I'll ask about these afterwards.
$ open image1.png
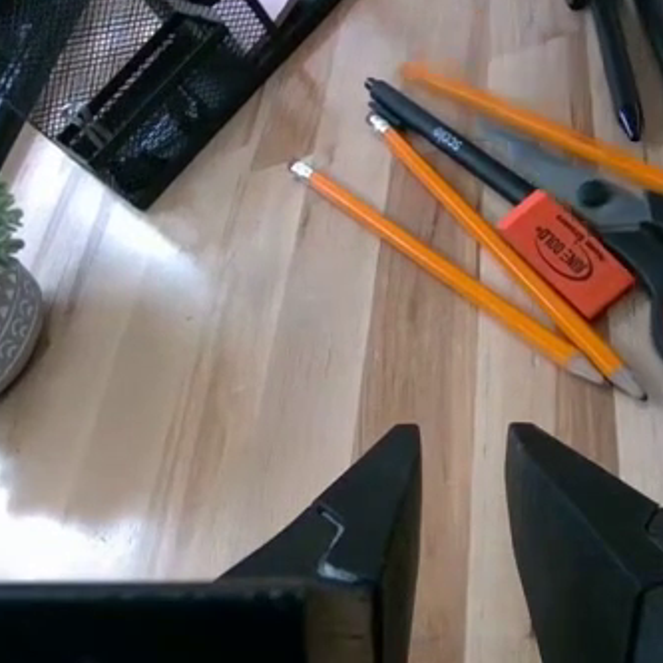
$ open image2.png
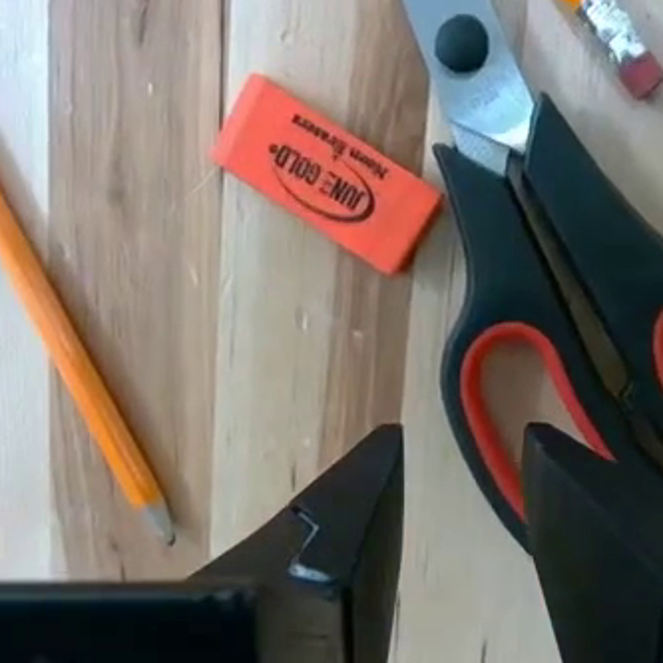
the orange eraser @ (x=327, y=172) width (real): 0.8 inches.
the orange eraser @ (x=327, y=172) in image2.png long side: 1.8 inches.
